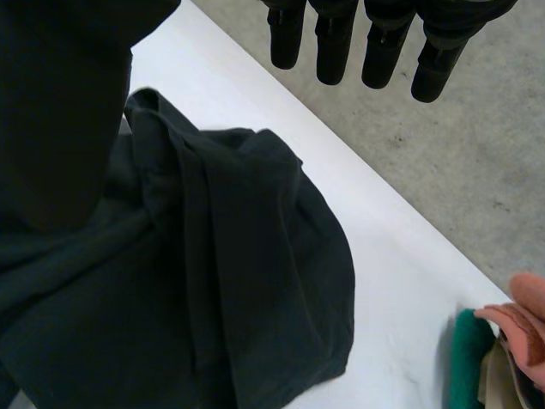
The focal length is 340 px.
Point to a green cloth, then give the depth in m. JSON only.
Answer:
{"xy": [466, 369], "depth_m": 0.339}

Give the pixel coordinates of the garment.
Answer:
[248,283]

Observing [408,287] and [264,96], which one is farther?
[264,96]

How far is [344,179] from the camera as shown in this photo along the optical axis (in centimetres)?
56.5

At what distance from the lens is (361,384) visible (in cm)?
29.9

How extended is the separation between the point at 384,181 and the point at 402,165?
4.4cm

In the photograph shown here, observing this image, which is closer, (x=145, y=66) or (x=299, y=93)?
(x=145, y=66)

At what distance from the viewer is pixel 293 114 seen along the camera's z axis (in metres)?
0.639

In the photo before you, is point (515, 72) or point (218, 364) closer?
point (218, 364)

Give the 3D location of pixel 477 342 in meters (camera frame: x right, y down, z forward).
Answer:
(0.225, 0.151, 0.370)

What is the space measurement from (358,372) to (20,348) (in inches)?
10.26

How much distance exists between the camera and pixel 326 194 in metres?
0.492

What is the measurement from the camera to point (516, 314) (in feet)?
1.000

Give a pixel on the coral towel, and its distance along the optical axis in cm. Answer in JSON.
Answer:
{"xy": [526, 312], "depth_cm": 30.5}

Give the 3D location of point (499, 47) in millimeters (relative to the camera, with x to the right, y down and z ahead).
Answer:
(347, -240, 513)

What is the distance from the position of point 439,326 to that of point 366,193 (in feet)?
0.767

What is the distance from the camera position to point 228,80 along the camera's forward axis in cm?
58.6

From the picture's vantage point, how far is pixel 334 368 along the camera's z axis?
0.275 metres

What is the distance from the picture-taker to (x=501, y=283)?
61.3 centimetres

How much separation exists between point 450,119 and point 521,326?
0.400 m
